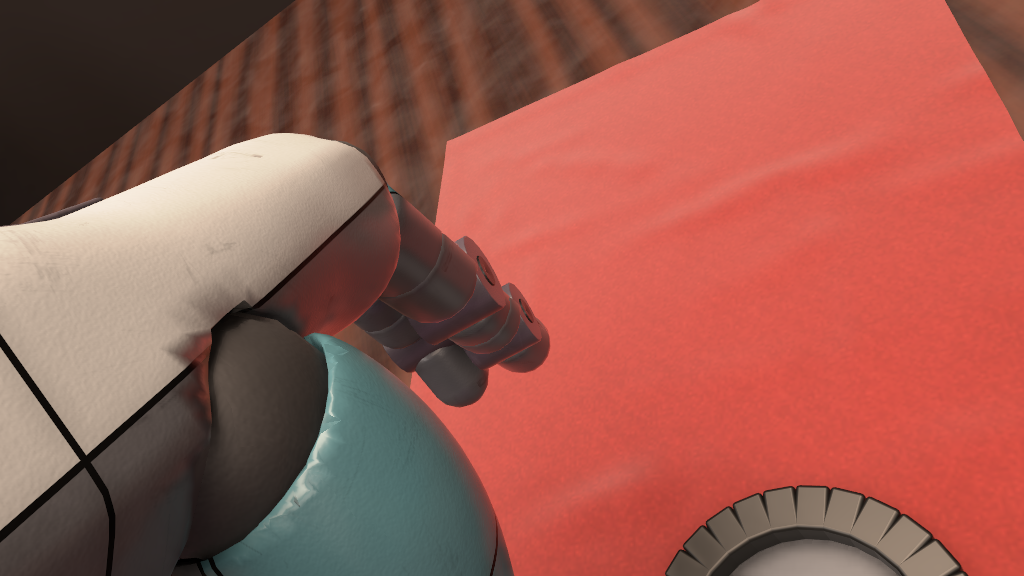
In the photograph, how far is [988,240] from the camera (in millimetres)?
346

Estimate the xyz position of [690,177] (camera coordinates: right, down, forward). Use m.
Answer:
(0.102, -0.063, 0.464)

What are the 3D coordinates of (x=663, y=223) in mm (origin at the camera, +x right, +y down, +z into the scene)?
(85, -36, 454)

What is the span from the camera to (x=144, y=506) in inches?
3.04

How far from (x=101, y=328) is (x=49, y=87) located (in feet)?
7.916

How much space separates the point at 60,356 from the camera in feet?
0.252

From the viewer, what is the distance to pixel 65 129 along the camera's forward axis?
7.242 feet

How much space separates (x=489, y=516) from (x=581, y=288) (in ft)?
1.157

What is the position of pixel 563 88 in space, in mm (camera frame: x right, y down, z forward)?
(37, -144, 587)

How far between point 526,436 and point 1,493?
363 millimetres

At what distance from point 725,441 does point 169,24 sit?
212.0 centimetres

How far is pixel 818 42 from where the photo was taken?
1.543 feet

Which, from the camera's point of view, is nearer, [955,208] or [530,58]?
[955,208]

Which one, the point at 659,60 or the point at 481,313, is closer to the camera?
the point at 481,313

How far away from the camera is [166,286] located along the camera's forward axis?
0.091 m

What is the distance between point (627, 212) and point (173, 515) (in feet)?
1.353

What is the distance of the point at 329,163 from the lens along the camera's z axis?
13.8 centimetres

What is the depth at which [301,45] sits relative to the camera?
3.012 ft

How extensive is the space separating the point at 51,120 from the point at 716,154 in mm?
2221

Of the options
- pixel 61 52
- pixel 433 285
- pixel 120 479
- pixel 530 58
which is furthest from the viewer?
pixel 61 52

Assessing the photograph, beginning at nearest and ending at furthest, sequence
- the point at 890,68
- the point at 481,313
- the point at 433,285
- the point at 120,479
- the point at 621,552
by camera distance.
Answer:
the point at 120,479 → the point at 433,285 → the point at 481,313 → the point at 621,552 → the point at 890,68

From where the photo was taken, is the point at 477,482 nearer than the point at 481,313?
Yes

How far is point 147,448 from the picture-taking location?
0.079 m
